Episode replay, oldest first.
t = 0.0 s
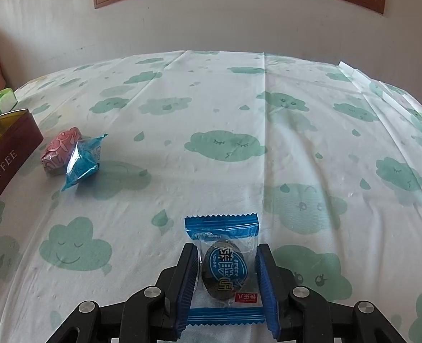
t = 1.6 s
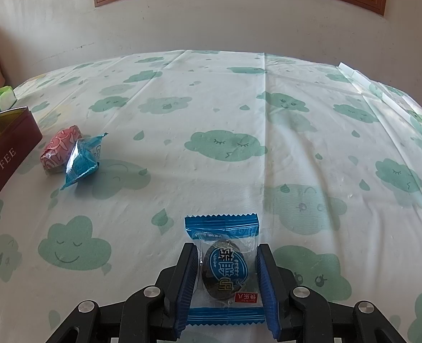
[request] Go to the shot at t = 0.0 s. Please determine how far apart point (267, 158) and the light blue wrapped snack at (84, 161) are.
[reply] 15.6 cm.
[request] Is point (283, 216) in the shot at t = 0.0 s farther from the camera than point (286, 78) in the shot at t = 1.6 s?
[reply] No.
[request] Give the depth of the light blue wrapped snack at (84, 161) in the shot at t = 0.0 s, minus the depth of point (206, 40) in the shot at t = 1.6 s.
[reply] -84.4 cm.
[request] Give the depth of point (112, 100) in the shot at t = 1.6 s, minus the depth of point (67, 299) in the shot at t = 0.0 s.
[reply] 18.7 cm.
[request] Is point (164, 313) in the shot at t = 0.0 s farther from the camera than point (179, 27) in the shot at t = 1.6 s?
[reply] No.
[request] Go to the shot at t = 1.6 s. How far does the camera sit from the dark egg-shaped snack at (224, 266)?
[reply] 10.2 cm.
